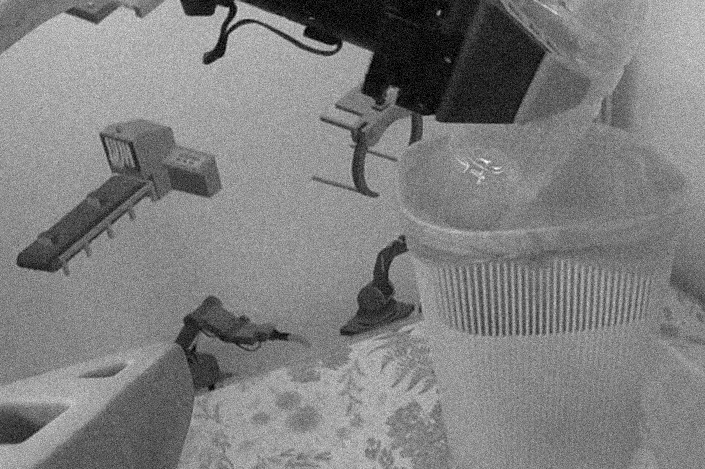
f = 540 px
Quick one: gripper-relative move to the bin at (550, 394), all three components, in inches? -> The fingertips need to go 4.7 inches to the right, 12.1 inches down and 10.5 inches forward.
